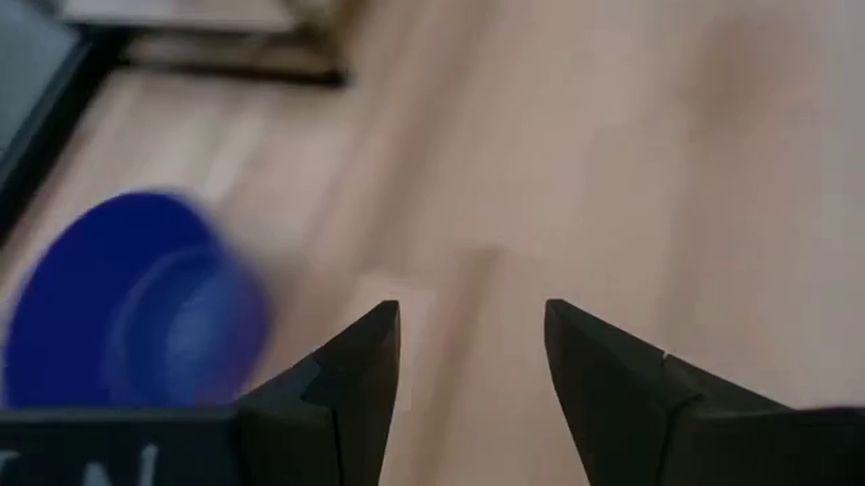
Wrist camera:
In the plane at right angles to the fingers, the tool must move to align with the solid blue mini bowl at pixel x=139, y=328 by 17.0 cm to the left and 6.5 cm down.
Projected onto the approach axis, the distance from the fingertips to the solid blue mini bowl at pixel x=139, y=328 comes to 10.8 cm.
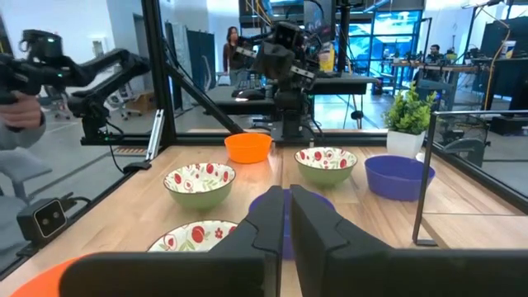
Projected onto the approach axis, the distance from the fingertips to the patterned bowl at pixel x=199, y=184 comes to 34.0 cm.
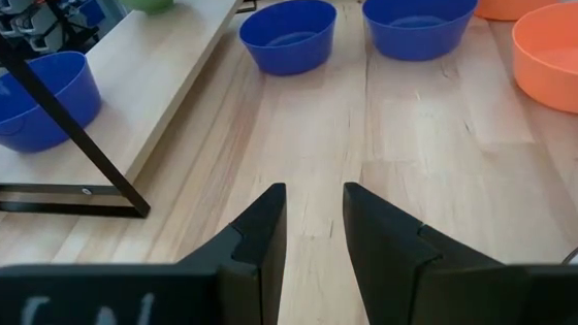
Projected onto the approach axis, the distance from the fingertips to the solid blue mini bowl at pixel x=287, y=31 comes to 38.6 cm.
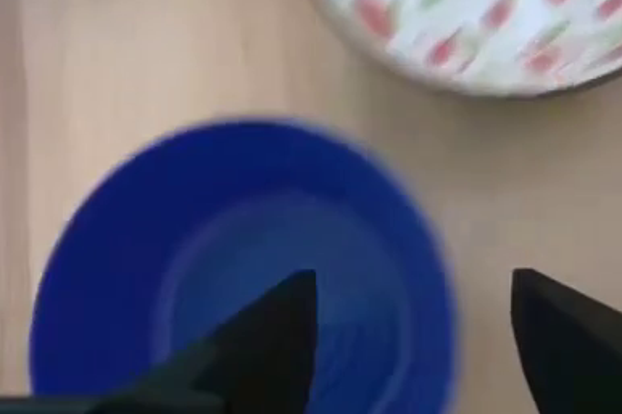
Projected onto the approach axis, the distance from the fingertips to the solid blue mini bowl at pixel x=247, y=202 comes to 7.9 cm.
